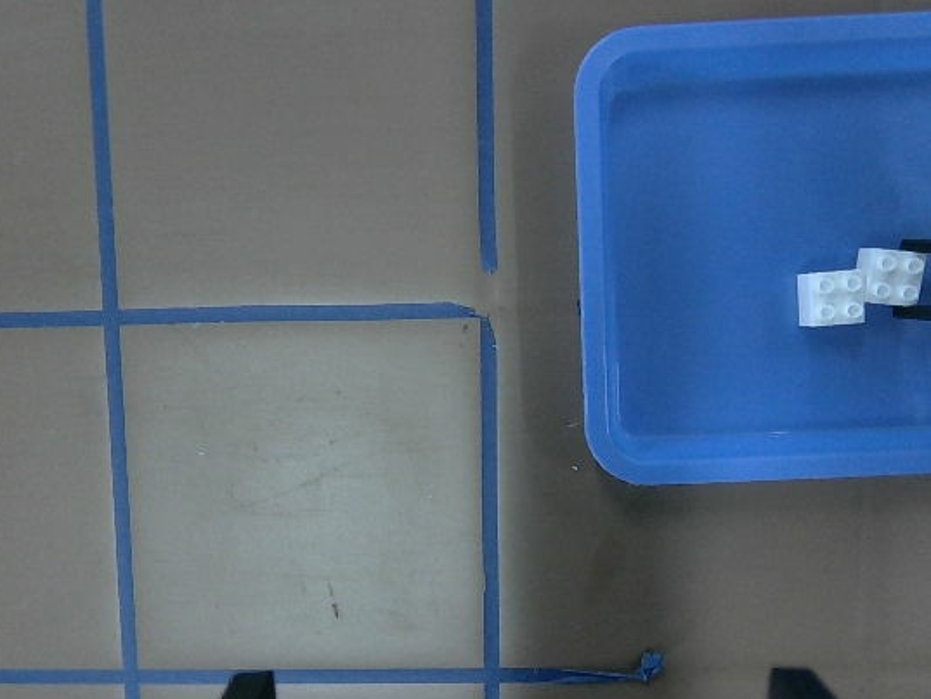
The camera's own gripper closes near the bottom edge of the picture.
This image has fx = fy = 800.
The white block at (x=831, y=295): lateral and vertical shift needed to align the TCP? Right 20.3cm, then up 7.7cm.
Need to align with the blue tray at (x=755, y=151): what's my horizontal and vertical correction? Right 16.2cm, then up 16.4cm.
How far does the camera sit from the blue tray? 49.0cm.
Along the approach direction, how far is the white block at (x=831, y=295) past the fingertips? 33.0cm.
